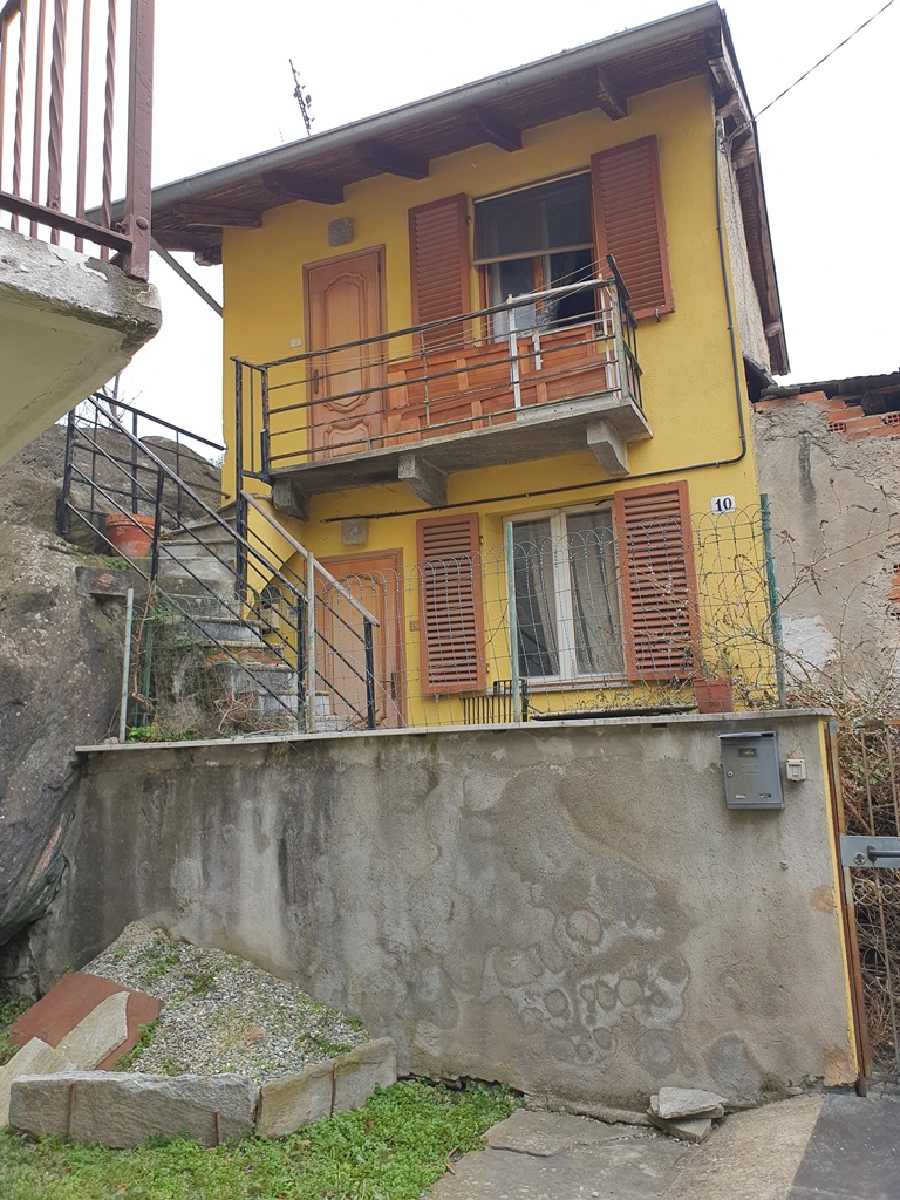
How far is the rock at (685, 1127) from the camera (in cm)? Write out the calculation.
Opposite edges: (649, 1120), (714, 1127)
True size ≈ 28.8 cm
Size in pixels = √((714 - 649)² + (1127 - 1120)²) = 65 px
Focal length ≈ 900 px
Depth = focal length · true size / size in pixels = 900 · 28.8 / 65 = 398.8 cm
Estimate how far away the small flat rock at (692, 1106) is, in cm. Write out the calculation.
Opposite edges: (649, 1103), (726, 1103)
True size ≈ 33.4 cm
Size in pixels = 726 - 649 = 77 px
Depth = focal length · true size / size in pixels = 900 · 33.4 / 77 = 390.4 cm
